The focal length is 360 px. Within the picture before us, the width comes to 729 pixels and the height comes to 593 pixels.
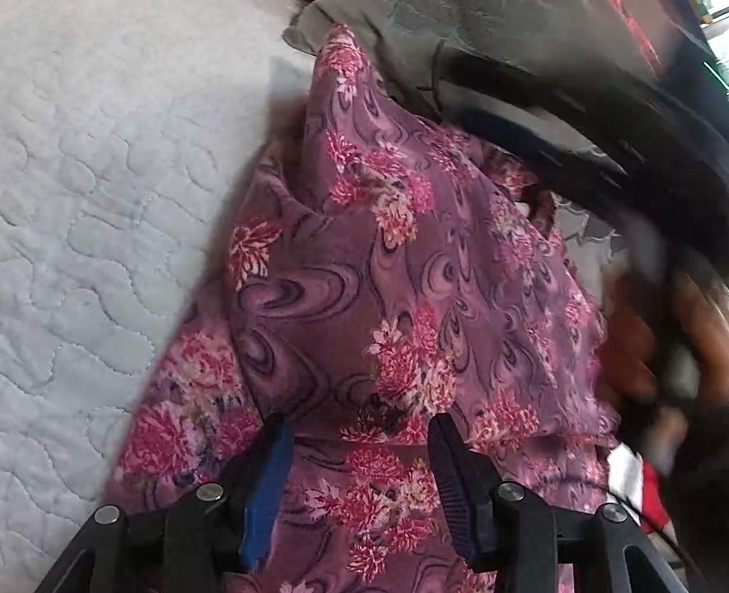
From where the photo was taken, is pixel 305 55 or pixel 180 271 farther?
pixel 305 55

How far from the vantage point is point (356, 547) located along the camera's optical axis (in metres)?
0.112

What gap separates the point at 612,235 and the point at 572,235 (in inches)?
2.18

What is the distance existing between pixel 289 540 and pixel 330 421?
0.149ft

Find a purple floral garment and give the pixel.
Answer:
(378, 309)

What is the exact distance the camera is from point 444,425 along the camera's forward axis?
107 mm

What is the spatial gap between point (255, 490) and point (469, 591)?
0.146 metres

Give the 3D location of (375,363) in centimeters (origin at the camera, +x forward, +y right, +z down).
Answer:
(12.2, 0.4, 2.3)

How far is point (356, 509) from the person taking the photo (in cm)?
11.9

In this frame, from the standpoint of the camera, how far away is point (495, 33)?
0.220 meters

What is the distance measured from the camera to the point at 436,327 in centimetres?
14.6

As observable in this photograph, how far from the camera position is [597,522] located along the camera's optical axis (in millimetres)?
58

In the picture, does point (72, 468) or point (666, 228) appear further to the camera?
point (666, 228)

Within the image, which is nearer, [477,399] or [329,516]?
[329,516]

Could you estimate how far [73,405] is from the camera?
0.268 ft

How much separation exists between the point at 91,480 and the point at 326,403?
8.4cm

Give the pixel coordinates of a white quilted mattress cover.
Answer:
[43,226]

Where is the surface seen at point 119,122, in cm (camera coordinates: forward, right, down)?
(11.4, -10.2, -7.7)

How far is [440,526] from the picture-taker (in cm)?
13.8
